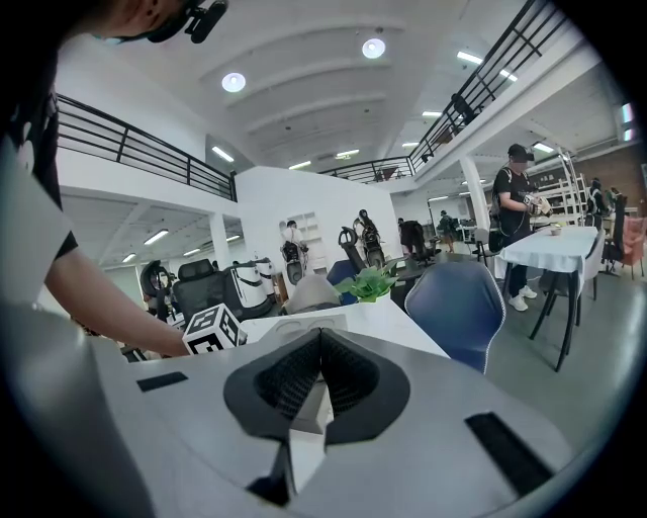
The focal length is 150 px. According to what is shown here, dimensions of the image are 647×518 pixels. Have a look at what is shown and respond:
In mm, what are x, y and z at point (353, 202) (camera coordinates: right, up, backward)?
(687, 1248, -3419)

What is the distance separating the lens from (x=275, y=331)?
441 millimetres

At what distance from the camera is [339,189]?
3.437 m

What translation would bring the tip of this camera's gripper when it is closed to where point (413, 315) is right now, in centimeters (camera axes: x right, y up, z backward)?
(43.1, -22.4, -52.6)

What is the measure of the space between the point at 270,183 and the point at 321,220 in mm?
1679

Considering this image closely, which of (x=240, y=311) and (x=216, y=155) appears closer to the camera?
(x=240, y=311)

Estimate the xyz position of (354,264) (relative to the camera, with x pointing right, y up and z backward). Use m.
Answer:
(0.234, -0.063, -1.155)

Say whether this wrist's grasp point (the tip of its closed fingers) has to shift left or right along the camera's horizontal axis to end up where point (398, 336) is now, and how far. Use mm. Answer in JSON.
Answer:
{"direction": "right", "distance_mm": 206}

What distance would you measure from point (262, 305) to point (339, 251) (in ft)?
6.467

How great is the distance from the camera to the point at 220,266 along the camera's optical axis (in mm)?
2982

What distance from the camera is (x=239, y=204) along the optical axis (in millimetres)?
3736

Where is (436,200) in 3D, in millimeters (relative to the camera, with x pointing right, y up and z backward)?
(4482, 2215, -5098)

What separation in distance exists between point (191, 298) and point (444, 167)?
5.212 metres

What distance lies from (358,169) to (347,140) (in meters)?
2.312

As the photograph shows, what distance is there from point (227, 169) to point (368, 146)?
20.710ft

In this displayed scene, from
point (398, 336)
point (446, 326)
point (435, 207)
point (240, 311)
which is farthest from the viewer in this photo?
point (435, 207)

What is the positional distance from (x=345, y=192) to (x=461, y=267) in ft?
10.754

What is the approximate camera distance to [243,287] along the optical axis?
254.4 cm

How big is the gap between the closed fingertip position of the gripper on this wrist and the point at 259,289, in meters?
2.985

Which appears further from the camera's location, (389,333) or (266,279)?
(266,279)

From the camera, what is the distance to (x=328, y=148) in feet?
20.166

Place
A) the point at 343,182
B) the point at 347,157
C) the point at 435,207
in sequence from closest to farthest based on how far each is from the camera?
the point at 343,182 → the point at 435,207 → the point at 347,157

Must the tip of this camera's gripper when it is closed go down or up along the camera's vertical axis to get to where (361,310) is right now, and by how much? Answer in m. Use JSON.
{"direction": "down", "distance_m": 0.162}

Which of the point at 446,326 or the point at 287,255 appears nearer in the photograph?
the point at 446,326

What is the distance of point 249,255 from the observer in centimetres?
373.1

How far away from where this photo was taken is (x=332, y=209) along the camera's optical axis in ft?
11.329

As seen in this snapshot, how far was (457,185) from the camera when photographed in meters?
4.423
